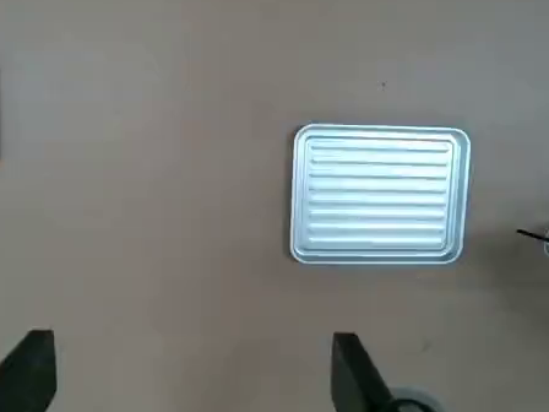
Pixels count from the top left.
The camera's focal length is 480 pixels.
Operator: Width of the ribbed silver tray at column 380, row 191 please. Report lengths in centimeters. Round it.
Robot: Looks like 26 centimeters.
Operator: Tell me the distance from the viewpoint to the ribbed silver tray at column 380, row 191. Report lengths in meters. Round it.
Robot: I'd say 0.69 meters.
